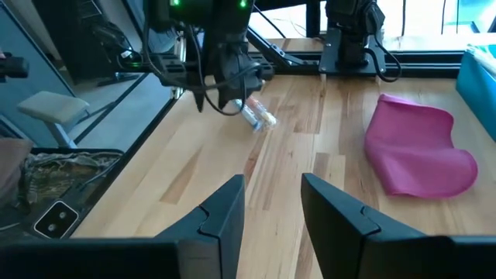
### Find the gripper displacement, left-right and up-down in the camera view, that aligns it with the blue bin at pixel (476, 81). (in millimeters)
right: 335 millimetres, up: 3 millimetres

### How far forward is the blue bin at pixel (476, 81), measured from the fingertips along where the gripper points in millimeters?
300 millimetres

